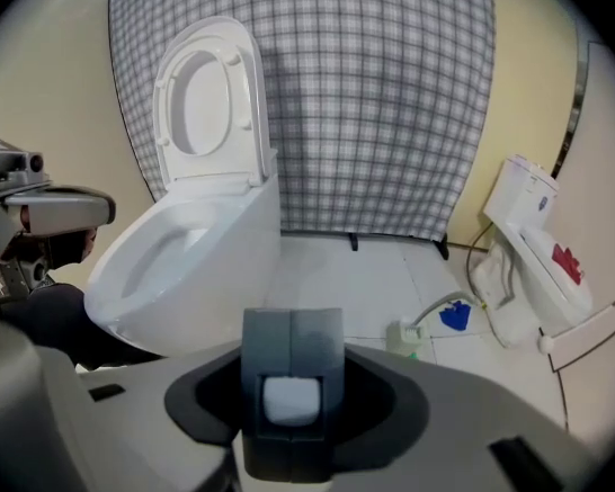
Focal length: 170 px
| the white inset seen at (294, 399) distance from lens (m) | 0.060 |
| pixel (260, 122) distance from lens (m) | 0.381 |
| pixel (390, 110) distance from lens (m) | 0.526 |
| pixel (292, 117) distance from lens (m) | 0.571 |
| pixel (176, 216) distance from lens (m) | 0.449 |
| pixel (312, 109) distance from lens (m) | 0.549 |
